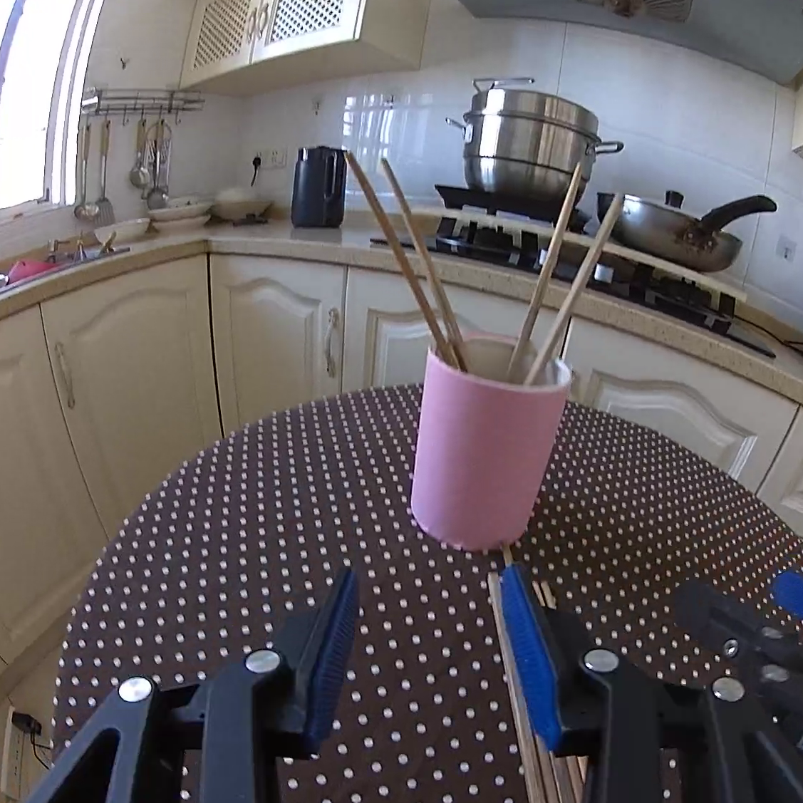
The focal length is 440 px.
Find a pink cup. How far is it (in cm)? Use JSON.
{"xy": [485, 438], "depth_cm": 22.3}
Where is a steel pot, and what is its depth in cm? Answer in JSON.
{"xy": [524, 139], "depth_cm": 64.5}
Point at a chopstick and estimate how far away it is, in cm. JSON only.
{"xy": [516, 351], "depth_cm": 26.1}
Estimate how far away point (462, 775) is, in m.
0.153
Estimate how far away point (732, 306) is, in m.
0.724
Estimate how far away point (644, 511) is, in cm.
32.1
